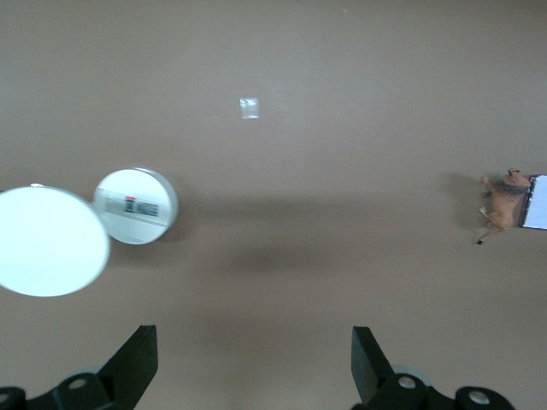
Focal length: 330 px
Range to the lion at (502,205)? 48.7 cm.
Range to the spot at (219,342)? 59.1 cm.
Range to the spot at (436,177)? 52.3 cm.
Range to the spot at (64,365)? 60.6 cm.
